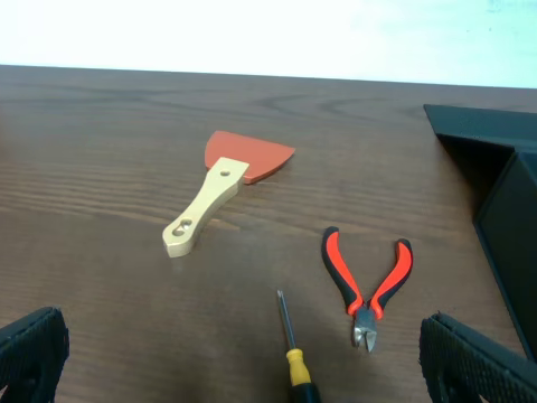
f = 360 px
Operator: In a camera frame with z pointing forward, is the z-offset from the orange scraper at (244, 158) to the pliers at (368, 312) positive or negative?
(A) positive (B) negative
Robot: B
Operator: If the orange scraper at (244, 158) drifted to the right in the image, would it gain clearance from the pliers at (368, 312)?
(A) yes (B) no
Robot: B
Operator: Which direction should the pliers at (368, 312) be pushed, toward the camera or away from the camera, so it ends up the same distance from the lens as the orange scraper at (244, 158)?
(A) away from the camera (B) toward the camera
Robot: A
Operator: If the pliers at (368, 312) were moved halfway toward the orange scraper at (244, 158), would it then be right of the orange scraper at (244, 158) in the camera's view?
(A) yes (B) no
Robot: A
